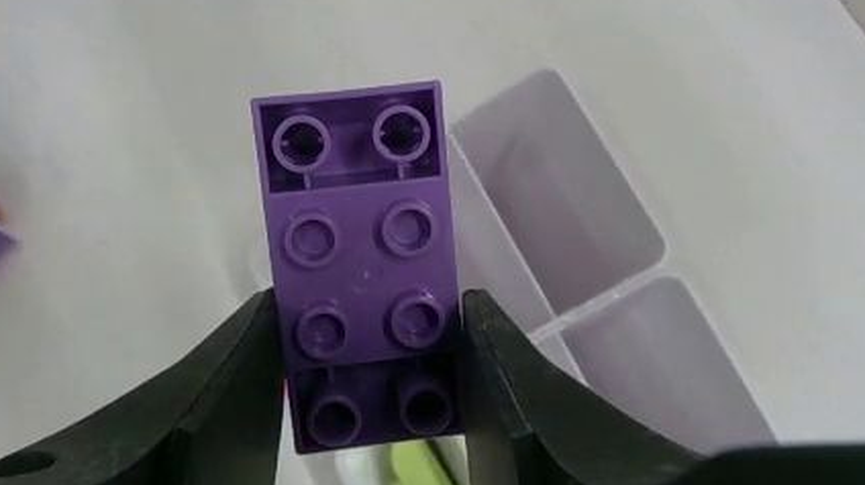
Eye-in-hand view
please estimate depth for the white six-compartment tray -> 394 mm
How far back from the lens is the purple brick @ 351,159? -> 140 mm
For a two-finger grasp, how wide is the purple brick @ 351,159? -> 30 mm
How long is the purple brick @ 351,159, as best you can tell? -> 62 mm
